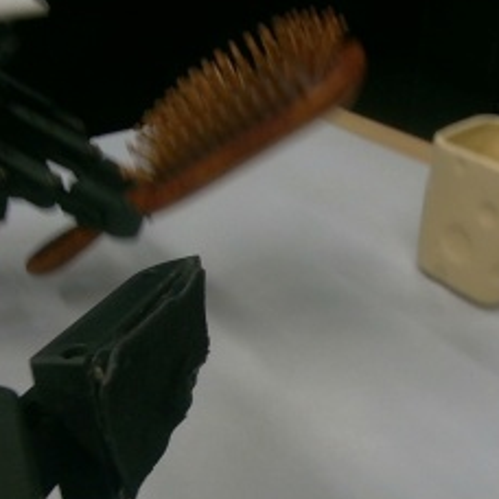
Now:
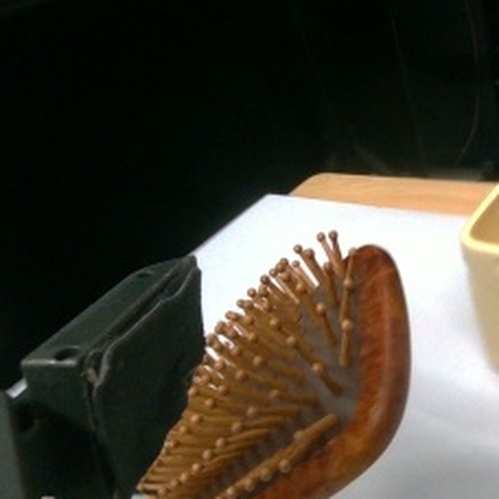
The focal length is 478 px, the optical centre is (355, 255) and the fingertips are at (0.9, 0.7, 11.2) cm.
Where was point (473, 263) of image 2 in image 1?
[438, 161]
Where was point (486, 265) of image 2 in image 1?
[448, 163]
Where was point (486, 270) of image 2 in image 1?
[447, 167]
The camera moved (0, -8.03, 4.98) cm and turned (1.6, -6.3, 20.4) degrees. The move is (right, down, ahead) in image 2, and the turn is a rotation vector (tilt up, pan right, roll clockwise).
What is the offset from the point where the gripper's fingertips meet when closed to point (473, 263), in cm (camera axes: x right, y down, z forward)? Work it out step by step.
In image 1: (438, 161)
Lens distortion: small
Corrected for the turn = (438, 161) rotated by (-1.6, 6.3, -20.4) degrees = (455, 140)
Shift in y = 140 - 263 = -123 px
Pixels from centre = 140 - 255 = -115 px
Depth = (focal length × move down - pixels from centre × move ahead) / shift = (478 × (-8.03) - (-115) × 4.98) / (-123) = (-3838.34 - (-572.7)) / (-123) = -3265.64 / (-123) = 26.5 cm
Right of the camera = (x - centre x) × depth / focal length = (473 - 355) × 26.5 / 478 = 6.5 cm
Down from the camera = (y - centre y) × depth / focal length = (263 - 255) × 26.5 / 478 = 0.4 cm
Offset = (right, down, depth) - fingertips = (6.5, 0.4, 26.5) - (0.9, 0.7, 11.2) = (5.6, -0.3, 15.3) cm
Between the fingers? no
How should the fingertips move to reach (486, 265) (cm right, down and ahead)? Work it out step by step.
In image 1: (448, 163)
Lens distortion: small
Corrected for the turn = (448, 163) rotated by (-1.6, 6.3, -20.4) degrees = (465, 138)
Shift in y = 138 - 265 = -127 px
Pixels from centre = 138 - 255 = -117 px
Depth = (focal length × move down - pixels from centre × move ahead) / shift = (478 × (-8.03) - (-117) × 4.98) / (-127) = (-3838.34 - (-582.66)) / (-127) = -3255.68 / (-127) = 25.6 cm
Right of the camera = (x - centre x) × depth / focal length = (486 - 355) × 25.6 / 478 = 7.0 cm
Down from the camera = (y - centre y) × depth / focal length = (265 - 255) × 25.6 / 478 = 0.5 cm
Offset = (right, down, depth) - fingertips = (7.0, 0.5, 25.6) - (0.9, 0.7, 11.2) = (6.1, -0.2, 14.4) cm
Between the fingers? no
